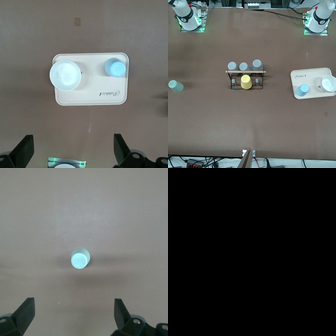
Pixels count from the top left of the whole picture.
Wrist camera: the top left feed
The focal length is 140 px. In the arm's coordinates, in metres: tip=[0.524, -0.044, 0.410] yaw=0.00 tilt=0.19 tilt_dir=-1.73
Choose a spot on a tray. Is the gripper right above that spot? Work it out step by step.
Tray: pixel (89, 94)
Where the gripper would land: (83, 73)
Gap right in the image: about 0.025 m
Gap up in the image: about -0.093 m
Image right, in the arm's axes = (cos(yaw), sin(yaw)) = (cos(0.00), sin(0.00)) = (1.000, 0.000)
Image up, in the arm's axes = (-sin(yaw), cos(yaw)) = (0.000, 1.000)
Move = gap right * image right + gap up * image up = 0.025 * (1.000, 0.000) + (-0.093) * (0.000, 1.000) = (0.025, -0.093) m
Goal = tip + move = (0.524, -0.044) + (0.025, -0.093) = (0.549, -0.137) m
Distance to move = sqrt(0.025^2 + (-0.093)^2) = 0.096 m
Lined up (within 0.02 m)? 0.096 >= 0.02, so no
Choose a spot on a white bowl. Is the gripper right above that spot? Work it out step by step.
White bowl: pixel (65, 74)
Where the gripper would land: (83, 73)
Gap right in the image: about -0.073 m
Gap up in the image: about -0.001 m
Image right, in the arm's axes = (cos(yaw), sin(yaw)) = (cos(0.00), sin(0.00)) = (1.000, 0.000)
Image up, in the arm's axes = (-sin(yaw), cos(yaw)) = (0.000, 1.000)
Move = gap right * image right + gap up * image up = -0.073 * (1.000, 0.000) + (-0.001) * (0.000, 1.000) = (-0.073, -0.001) m
Goal = tip + move = (0.524, -0.044) + (-0.073, -0.001) = (0.451, -0.045) m
Distance to move = sqrt((-0.073)^2 + (-0.001)^2) = 0.073 m
Lined up (within 0.02 m)? 0.073 >= 0.02, so no
